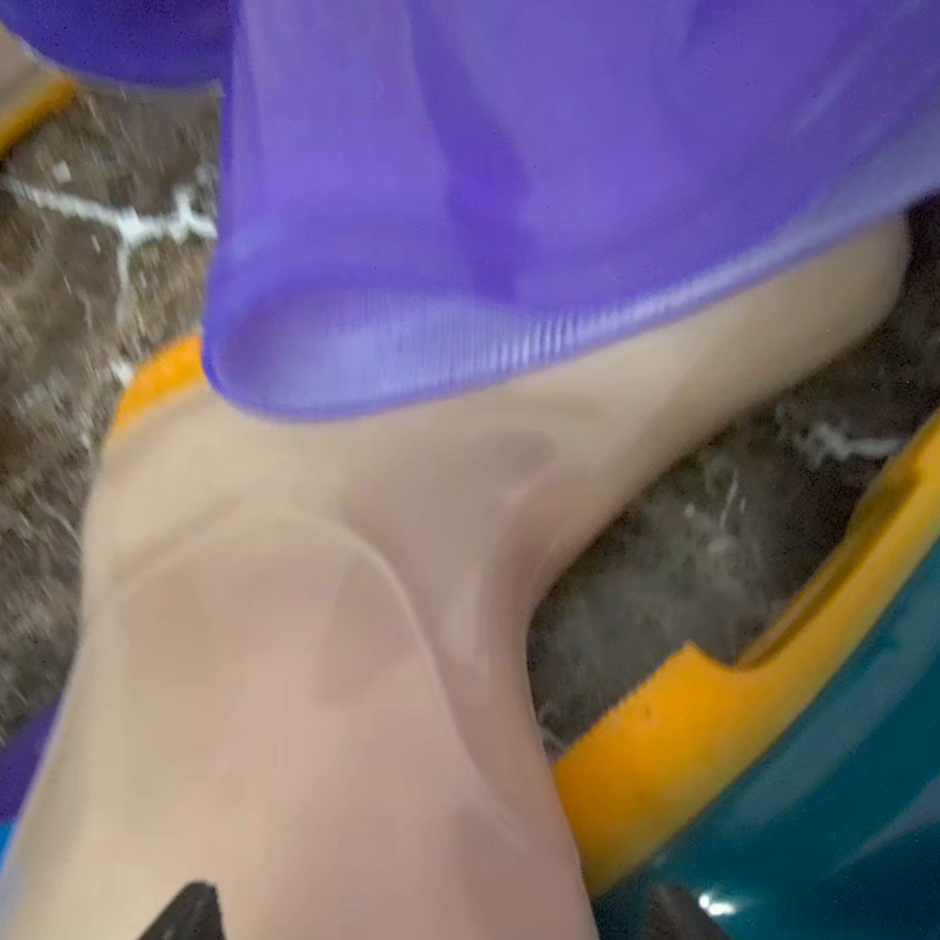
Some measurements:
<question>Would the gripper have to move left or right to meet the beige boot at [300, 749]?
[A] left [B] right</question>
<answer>A</answer>
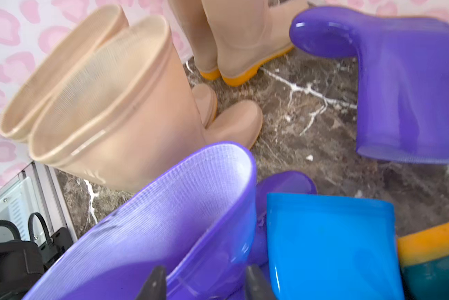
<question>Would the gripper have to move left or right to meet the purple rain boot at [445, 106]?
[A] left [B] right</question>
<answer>B</answer>
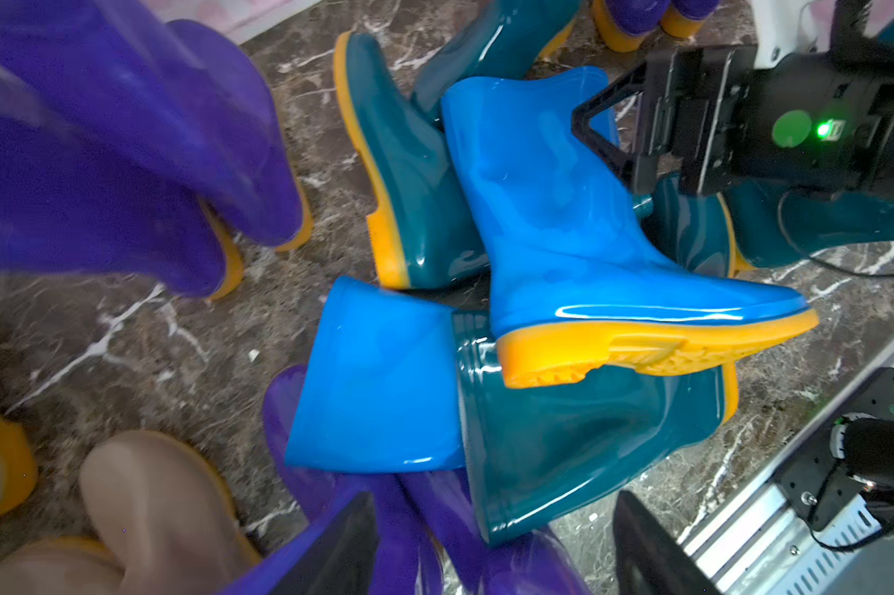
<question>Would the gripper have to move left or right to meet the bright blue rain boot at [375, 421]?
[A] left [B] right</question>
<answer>A</answer>
